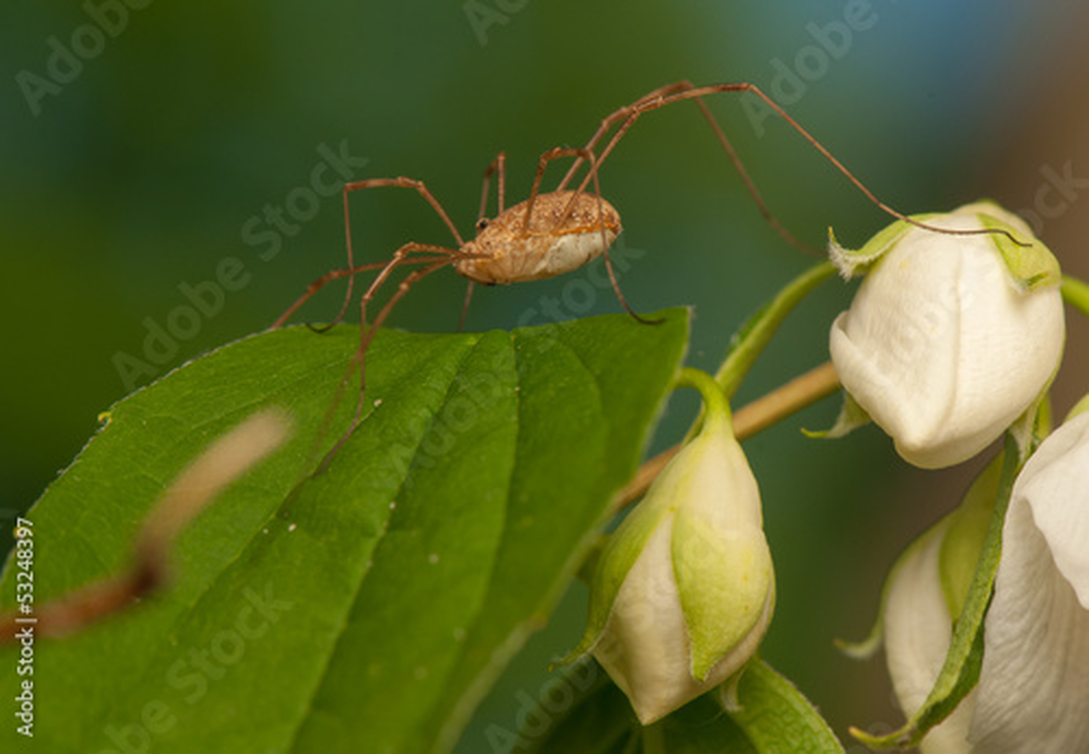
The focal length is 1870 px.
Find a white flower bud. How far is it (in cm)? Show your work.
Pixel: (684, 578)
Opposite edges: (645, 722), (724, 399)
Size in pixels = sqrt((724 - 645)**2 + (722 - 399)**2) = 333 px
Physical size ~ 1.2 cm
Distance = focal length * physical size / size in pixels = 1870 * 1.2 / 333 = 6.7 cm
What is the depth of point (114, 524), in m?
0.07
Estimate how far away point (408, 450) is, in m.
0.07
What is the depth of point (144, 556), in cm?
7.1
